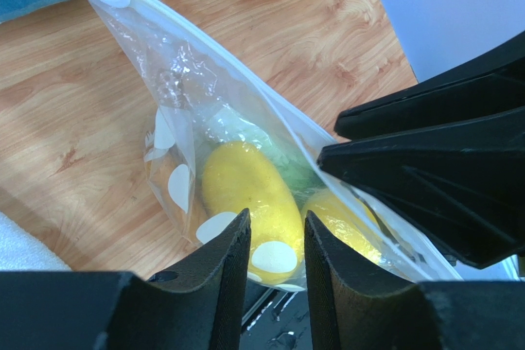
Aligning the TCP with the yellow fruit @ (243, 183) requires a shift to the left.
The approach depth from the fingertips to the yellow fruit @ (243, 183) is about 0.036 m.
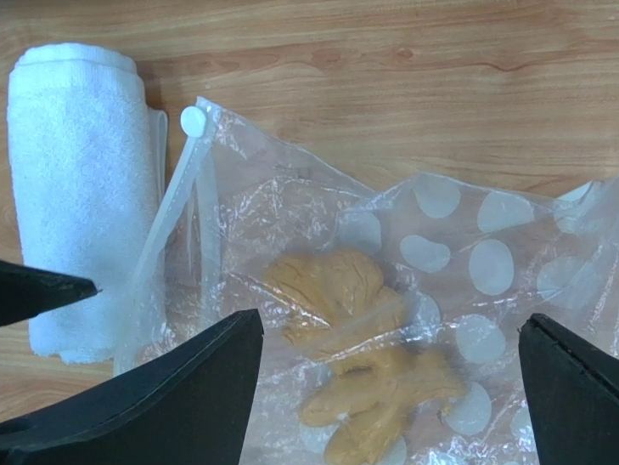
Aligning the TCP with the towel @ (84, 127) requires a shift to the left.
The approach depth from the fingertips to the towel @ (84, 127) is about 0.178 m.
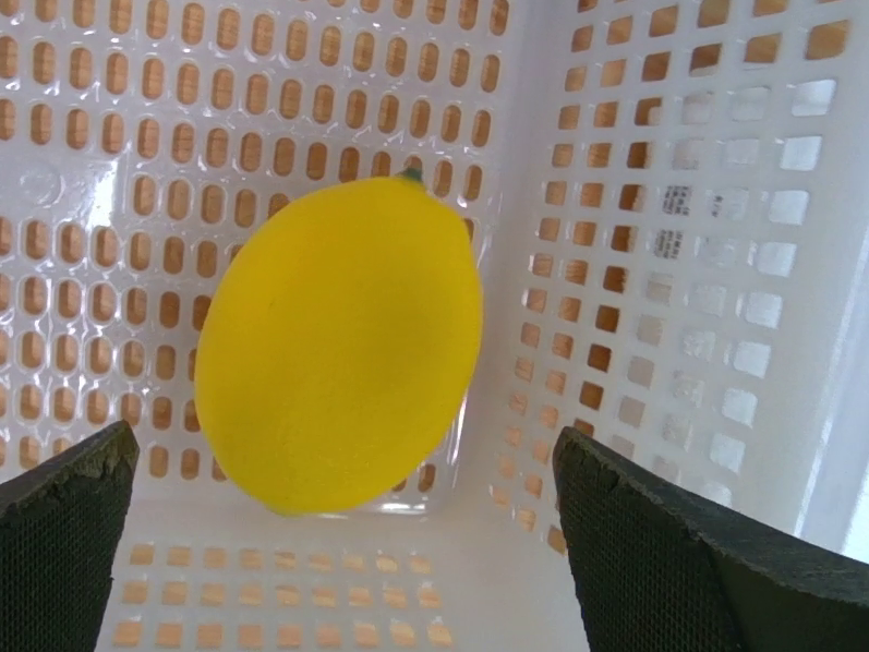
The approach depth from the fingertips to the lemon is about 0.030 m.
